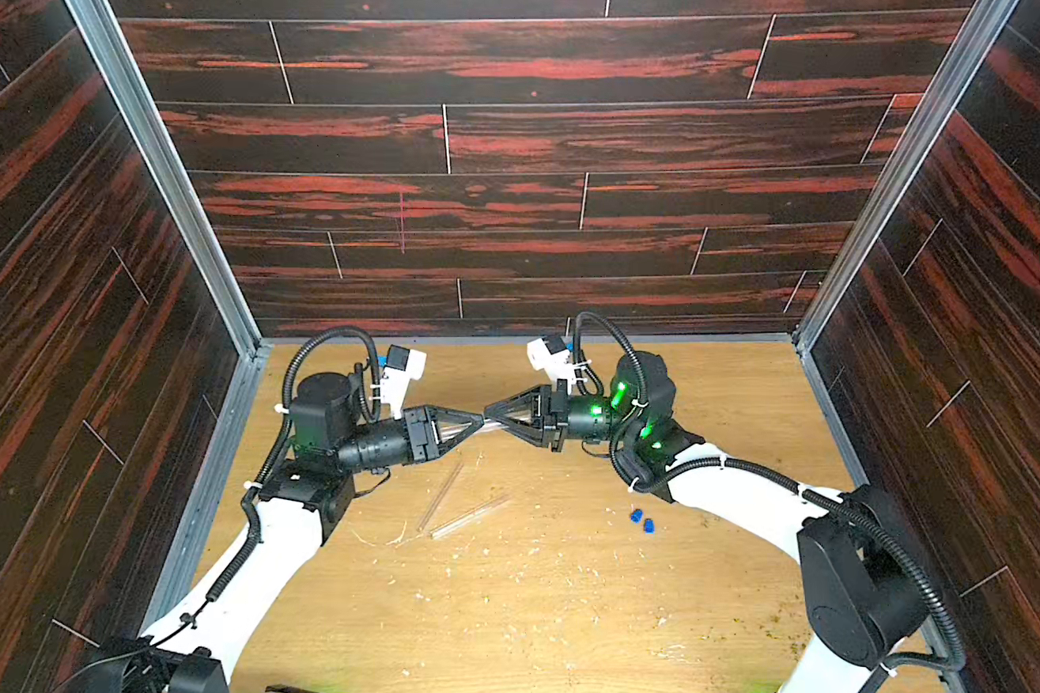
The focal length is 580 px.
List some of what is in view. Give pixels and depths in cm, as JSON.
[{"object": "clear test tube", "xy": [500, 504], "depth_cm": 97.8}, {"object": "clear test tube", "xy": [455, 475], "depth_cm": 101.0}]
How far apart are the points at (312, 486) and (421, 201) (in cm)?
57.1
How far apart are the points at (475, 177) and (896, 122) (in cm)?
65.8
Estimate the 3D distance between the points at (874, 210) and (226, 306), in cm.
120.2
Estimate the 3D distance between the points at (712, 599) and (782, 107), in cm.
75.0
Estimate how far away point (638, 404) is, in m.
0.635
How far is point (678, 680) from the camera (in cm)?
80.8
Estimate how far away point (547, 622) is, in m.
0.855
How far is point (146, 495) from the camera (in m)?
0.908
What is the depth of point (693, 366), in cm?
117.8
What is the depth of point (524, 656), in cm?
83.0
